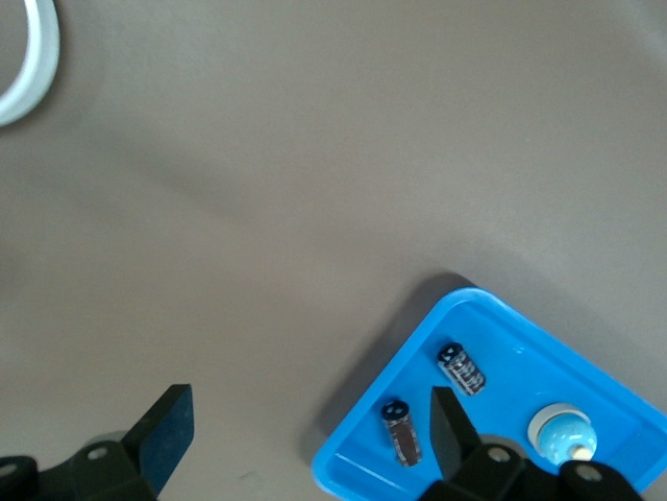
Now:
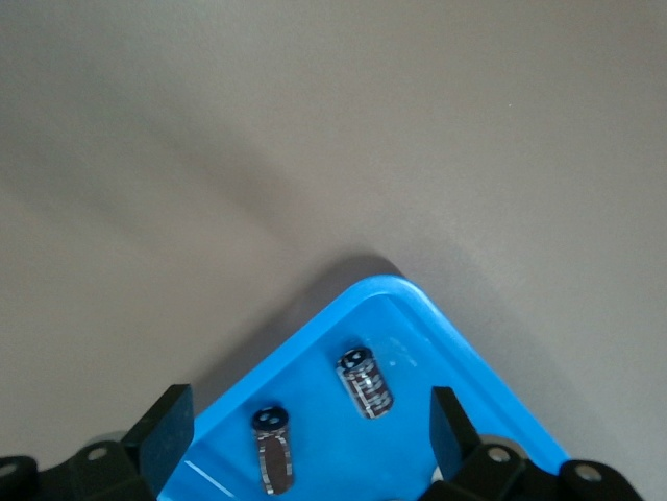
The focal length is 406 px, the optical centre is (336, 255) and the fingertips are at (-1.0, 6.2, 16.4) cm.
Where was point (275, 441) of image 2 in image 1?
[402, 426]
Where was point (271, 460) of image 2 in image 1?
[403, 441]
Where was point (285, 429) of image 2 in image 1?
[408, 416]
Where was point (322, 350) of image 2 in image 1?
[424, 352]
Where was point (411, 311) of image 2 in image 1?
[486, 310]
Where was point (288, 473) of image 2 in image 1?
[416, 449]
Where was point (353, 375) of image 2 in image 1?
[452, 365]
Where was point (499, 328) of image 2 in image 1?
[556, 305]
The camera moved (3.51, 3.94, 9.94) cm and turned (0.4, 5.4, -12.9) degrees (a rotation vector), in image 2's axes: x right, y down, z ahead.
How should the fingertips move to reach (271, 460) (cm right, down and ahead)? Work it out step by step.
Match in image 1: (403, 441)
Lens distortion: small
Corrected for the turn = (403, 441) rotated by (-0.4, -5.4, 12.9) degrees = (321, 449)
Shift in x = 321 - 271 = 50 px
Pixels from centre = 321 - 336 = -15 px
Depth = (focal length * move right - pixels from centre * move ahead) / shift = (406 * 3.51 - (-15) * 9.94) / 50 = (1425.06 - (-149.1)) / 50 = 1574.16 / 50 = 31.5 cm
Right of the camera: about -5.1 cm
Down from the camera: about 16.1 cm
From the fingertips = (right, down, depth) - fingertips = (-5.1, 16.1, 31.5) - (-1.0, 6.2, 16.4) = (-4.1, 9.9, 15.1) cm
Is that point where the fingertips would close? no
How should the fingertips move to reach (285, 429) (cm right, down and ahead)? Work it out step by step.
Match in image 1: (408, 416)
Lens distortion: small
Corrected for the turn = (408, 416) rotated by (-0.4, -5.4, 12.9) degrees = (332, 426)
Shift in x = 332 - 285 = 47 px
Pixels from centre = 332 - 336 = -4 px
Depth = (focal length * move right - pixels from centre * move ahead) / shift = (406 * 3.51 - (-4) * 9.94) / 47 = (1425.06 - (-39.76)) / 47 = 1464.82 / 47 = 31.2 cm
Right of the camera = (x - centre x) * depth / focal length = (285 - 336) * 31.2 / 406 = -3.9 cm
Down from the camera = (y - centre y) * depth / focal length = (429 - 255) * 31.2 / 406 = 13.4 cm
From the fingertips = (right, down, depth) - fingertips = (-3.9, 13.4, 31.2) - (-1.0, 6.2, 16.4) = (-2.9, 7.2, 14.8) cm
Is that point where the fingertips would close? no
